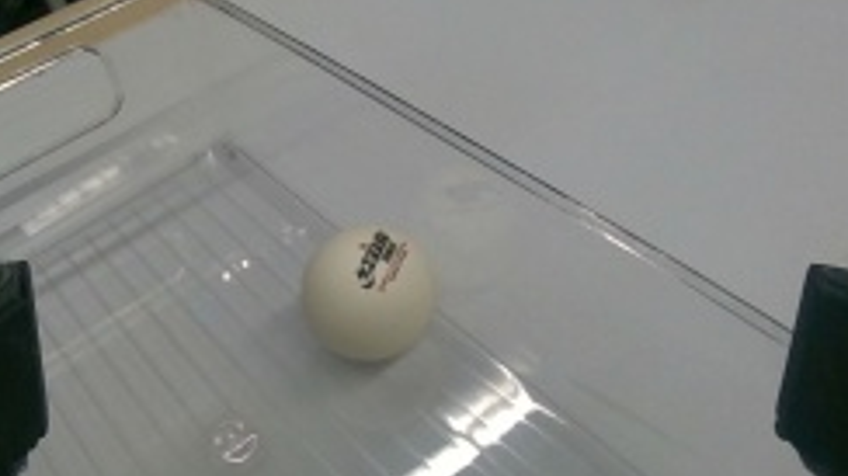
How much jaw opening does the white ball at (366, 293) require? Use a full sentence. The width of the white ball at (366, 293) is 1.5 inches.
